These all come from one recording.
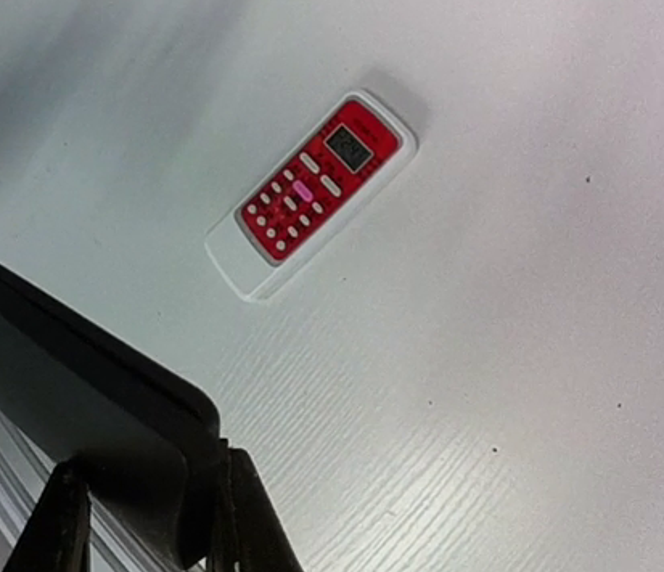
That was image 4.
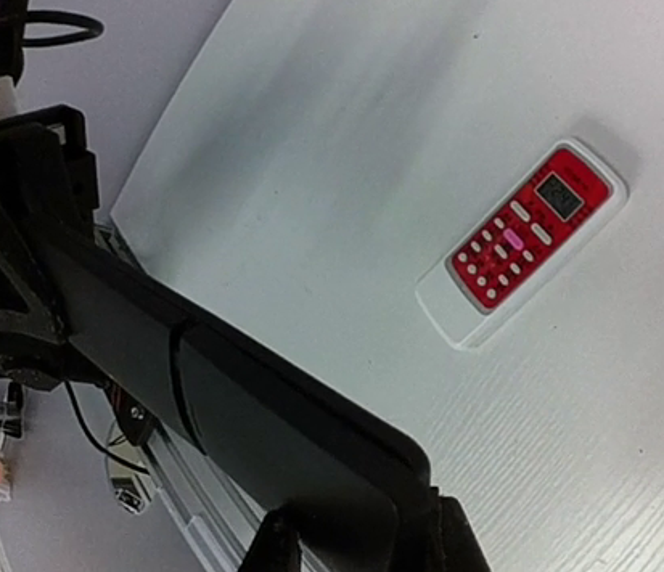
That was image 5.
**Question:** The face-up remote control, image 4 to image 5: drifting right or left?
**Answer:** right

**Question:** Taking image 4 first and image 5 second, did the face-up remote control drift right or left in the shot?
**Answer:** right

